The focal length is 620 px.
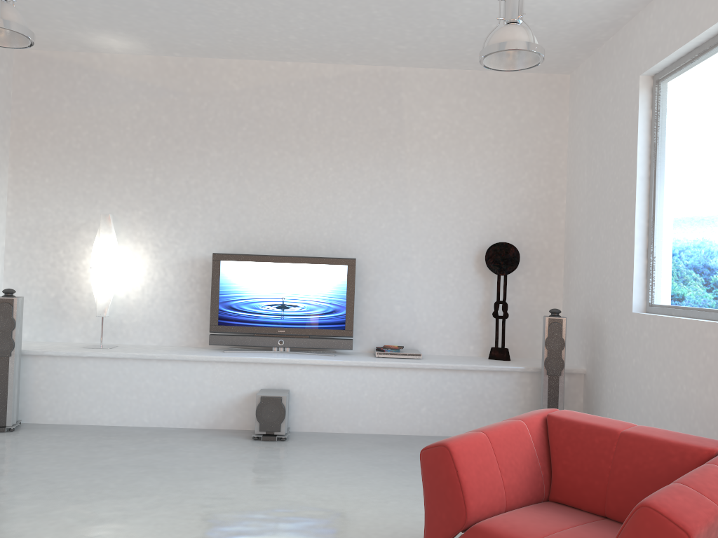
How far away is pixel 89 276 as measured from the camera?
20.0 feet

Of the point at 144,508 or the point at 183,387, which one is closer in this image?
the point at 144,508

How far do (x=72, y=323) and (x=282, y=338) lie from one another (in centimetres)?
209

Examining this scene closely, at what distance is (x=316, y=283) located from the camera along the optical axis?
5.89 m

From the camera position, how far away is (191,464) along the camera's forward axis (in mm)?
4468

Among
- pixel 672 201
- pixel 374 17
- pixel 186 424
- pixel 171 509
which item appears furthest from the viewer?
pixel 186 424

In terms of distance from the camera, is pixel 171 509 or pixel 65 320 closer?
pixel 171 509

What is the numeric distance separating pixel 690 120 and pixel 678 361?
164cm

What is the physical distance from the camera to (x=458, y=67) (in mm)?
6146

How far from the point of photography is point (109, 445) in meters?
4.85

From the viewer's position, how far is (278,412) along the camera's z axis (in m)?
5.17

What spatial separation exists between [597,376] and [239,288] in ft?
10.8

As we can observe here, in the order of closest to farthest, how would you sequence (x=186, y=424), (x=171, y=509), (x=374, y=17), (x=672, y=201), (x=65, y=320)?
(x=171, y=509), (x=672, y=201), (x=374, y=17), (x=186, y=424), (x=65, y=320)

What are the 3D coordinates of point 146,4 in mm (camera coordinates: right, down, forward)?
(-1698, -2112, 4960)

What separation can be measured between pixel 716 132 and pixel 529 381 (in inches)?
102

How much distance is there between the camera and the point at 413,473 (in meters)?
4.43

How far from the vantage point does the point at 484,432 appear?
2857 mm

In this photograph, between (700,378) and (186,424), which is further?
(186,424)

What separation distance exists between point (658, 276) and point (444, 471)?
9.16ft

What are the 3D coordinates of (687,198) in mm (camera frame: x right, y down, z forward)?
(2237, -480, 4234)

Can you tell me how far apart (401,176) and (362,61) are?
3.86 feet

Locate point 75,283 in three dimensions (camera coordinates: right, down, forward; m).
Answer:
(-2.77, 0.14, 6.08)

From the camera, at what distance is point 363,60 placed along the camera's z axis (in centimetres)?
605
